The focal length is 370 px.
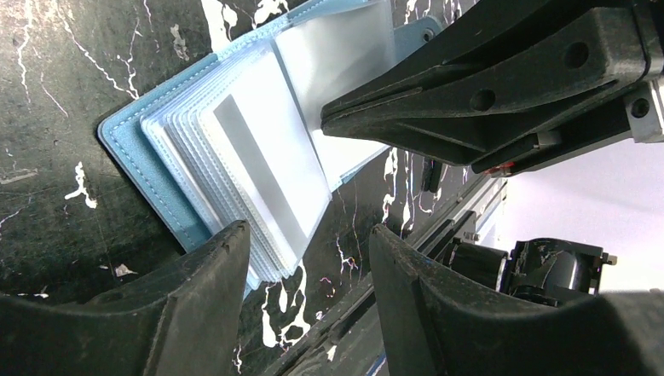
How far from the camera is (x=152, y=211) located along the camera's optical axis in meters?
0.140

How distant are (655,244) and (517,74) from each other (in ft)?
2.008

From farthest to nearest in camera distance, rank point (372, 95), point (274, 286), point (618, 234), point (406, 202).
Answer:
point (618, 234)
point (406, 202)
point (274, 286)
point (372, 95)

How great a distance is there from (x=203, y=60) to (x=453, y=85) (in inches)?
3.97

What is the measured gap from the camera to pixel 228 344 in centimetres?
11.2

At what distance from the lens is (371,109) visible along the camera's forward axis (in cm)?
17.2

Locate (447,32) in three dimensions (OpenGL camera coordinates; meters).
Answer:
(0.048, 0.064, -0.153)

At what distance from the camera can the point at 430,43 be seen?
6.22 inches

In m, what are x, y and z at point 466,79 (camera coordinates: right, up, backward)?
(0.052, 0.042, -0.145)

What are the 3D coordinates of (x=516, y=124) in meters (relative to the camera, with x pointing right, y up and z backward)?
(0.077, 0.026, -0.157)

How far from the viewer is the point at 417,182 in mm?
350

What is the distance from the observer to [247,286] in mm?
173

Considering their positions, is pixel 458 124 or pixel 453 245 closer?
pixel 458 124

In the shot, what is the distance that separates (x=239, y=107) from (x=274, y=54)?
39 mm

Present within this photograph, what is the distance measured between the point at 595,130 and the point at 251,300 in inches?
6.73

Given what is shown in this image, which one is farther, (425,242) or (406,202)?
(425,242)

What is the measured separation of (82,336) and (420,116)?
14.4 cm

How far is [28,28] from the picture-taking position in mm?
101

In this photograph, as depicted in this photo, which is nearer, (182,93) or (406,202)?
(182,93)

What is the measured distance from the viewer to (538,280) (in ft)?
1.181

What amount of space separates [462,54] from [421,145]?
58 millimetres

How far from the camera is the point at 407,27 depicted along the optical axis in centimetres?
21.7

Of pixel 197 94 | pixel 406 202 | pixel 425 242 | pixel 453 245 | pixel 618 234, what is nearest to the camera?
pixel 197 94
